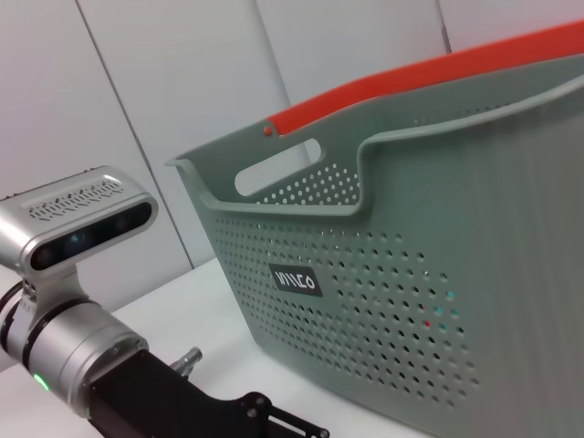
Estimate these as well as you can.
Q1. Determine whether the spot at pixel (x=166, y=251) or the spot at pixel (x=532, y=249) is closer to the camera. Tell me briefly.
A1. That would be the spot at pixel (x=532, y=249).

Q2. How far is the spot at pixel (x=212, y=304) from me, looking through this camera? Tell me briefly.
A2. The depth is 676 mm.

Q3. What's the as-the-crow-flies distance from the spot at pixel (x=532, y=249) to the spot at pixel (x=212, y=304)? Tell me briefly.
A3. Estimated: 493 mm.

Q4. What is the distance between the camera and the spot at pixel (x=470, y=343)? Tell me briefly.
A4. It's 278 mm away.

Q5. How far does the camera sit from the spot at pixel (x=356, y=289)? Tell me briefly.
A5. I'd say 326 mm.

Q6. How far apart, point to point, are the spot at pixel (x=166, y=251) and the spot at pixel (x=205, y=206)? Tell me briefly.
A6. The distance is about 414 mm.

